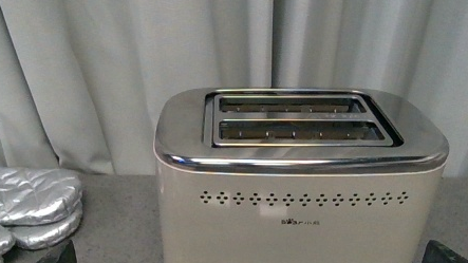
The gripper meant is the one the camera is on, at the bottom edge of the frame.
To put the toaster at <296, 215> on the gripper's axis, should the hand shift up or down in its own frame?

Go down.

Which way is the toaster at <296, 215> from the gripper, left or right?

That's right.

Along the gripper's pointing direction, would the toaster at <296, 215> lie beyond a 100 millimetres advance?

Yes

